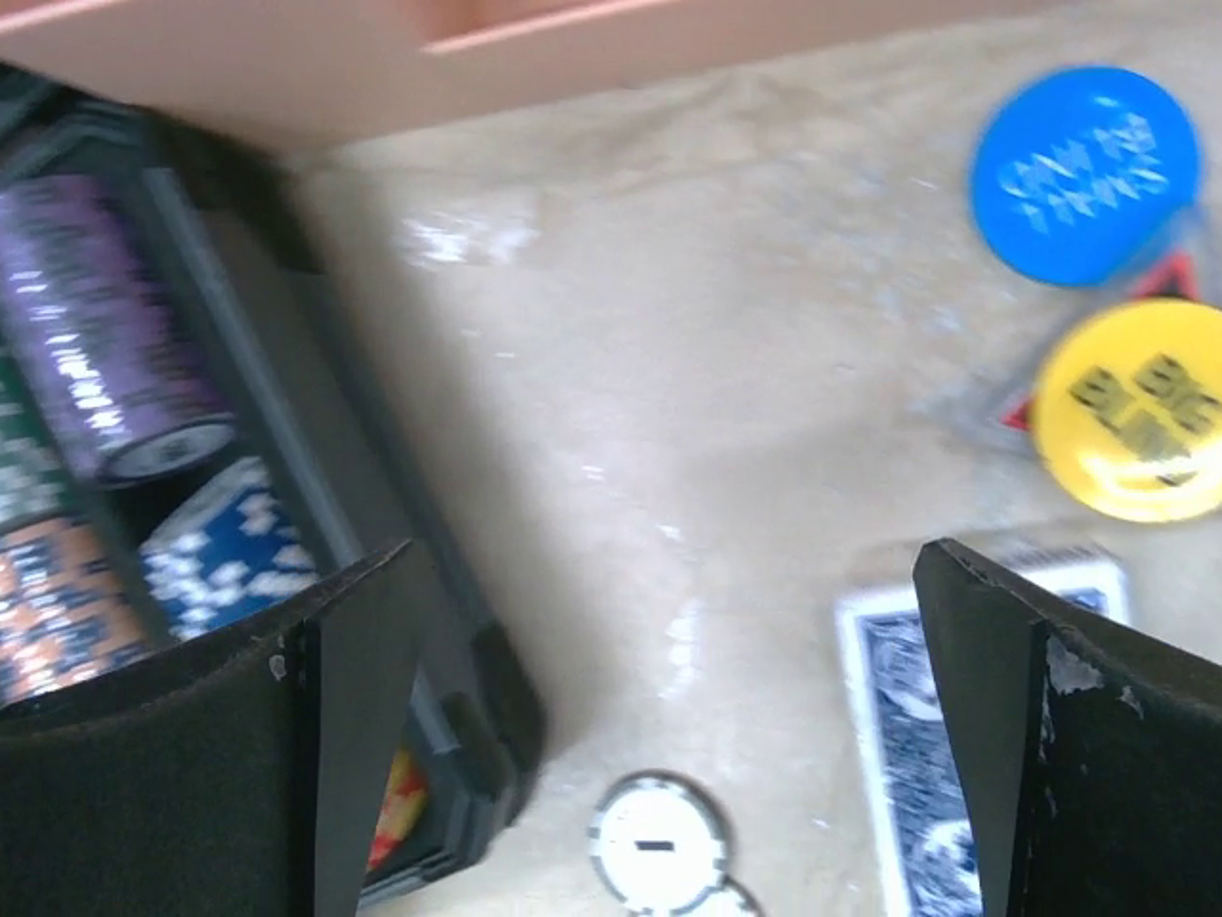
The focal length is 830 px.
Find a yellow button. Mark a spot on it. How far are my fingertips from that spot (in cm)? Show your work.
Where the fingertips would meet: pixel (673, 557), depth ≈ 15.0 cm
Yellow button: pixel (1158, 409), depth ≈ 18.2 cm
Ahead = object depth − fingertip depth = 18.2 − 15.0 = 3.2 cm
Right of the fingertips ≈ 10.7 cm
Down from the fingertips ≈ -2.9 cm
Total distance = √(ahead² + right² + down²) = √(3.2² + 10.7² + (-2.9)²) = 11.5 cm
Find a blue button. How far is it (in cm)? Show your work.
Pixel: (1085, 176)
Edge pixels: (1013, 97), (1145, 243)
Span in the image = √((1145 − 1013)² + (243 − 97)²) = 197 px
True span ≈ 4.6 cm
Depth = focal length × true span / span in the image = 830 × 4.6 / 197 = 19.4 cm
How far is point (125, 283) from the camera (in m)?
0.19
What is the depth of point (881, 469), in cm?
21.5
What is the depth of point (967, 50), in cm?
20.0
